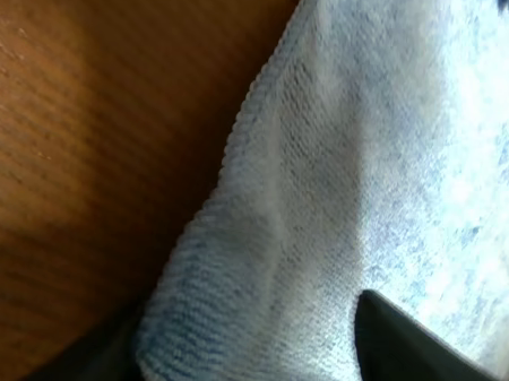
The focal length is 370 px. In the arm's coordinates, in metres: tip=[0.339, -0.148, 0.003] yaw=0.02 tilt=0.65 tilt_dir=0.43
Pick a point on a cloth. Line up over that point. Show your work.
Cloth: at (411, 175)
Going straight down, the gripper lands at: (233, 300)
Error right in the image ≈ 0.087 m
Error up in the image ≈ 0.024 m
Image right, in the arm's axes = (cos(yaw), sin(yaw)) = (cos(0.02), sin(0.02)) = (1.000, 0.020)
Image up, in the arm's axes = (-sin(yaw), cos(yaw)) = (-0.020, 1.000)
Move = error right × image right + error up × image up = 0.087 × (1.000, 0.020) + 0.024 × (-0.020, 1.000) = (0.087, 0.026) m
Goal = tip + move = (0.339, -0.148) + (0.087, 0.026) = (0.426, -0.122) m
Length of the move = √(0.087² + 0.026²) = 0.091 m
Lined up to begin with (within 0.02 m)? 0.091 ≥ 0.02, so no
